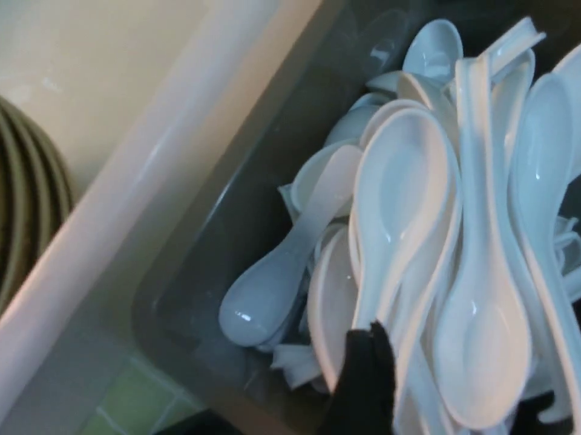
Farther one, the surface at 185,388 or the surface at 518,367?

The surface at 185,388.

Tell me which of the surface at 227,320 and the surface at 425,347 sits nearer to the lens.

The surface at 425,347.

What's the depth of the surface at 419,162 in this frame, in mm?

244 millimetres.

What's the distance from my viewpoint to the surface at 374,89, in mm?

359 millimetres.

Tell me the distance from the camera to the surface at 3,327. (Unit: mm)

248 millimetres.

